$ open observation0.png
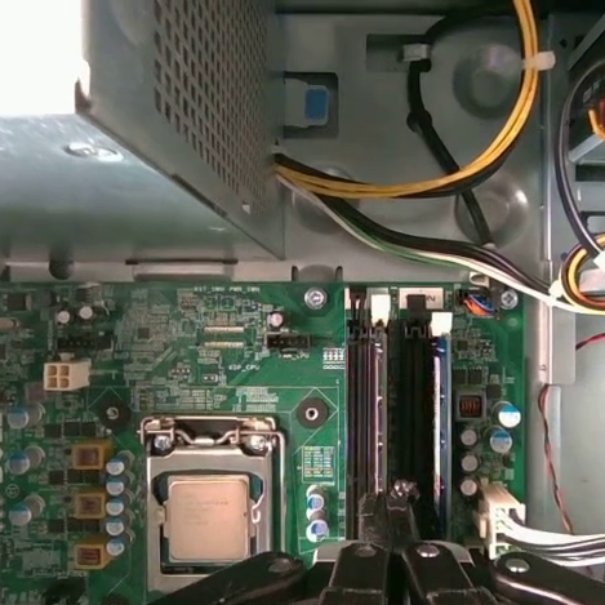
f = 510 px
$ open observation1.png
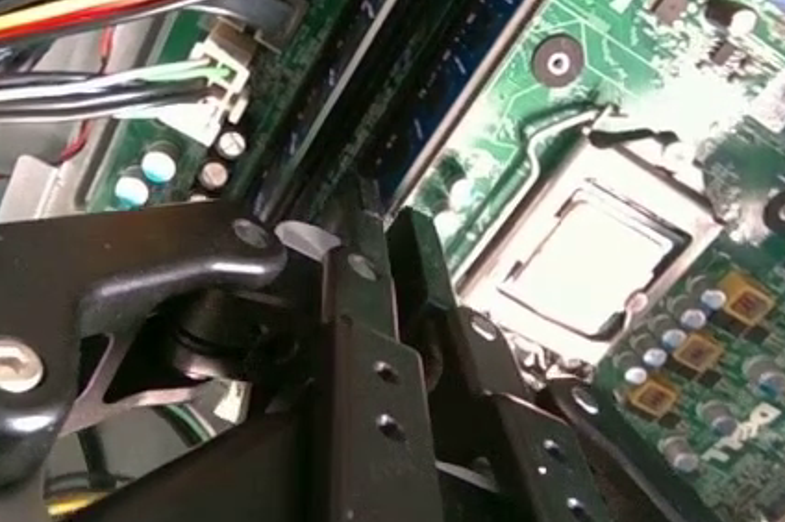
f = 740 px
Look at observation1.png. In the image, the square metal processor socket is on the right.
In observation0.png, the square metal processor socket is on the left.
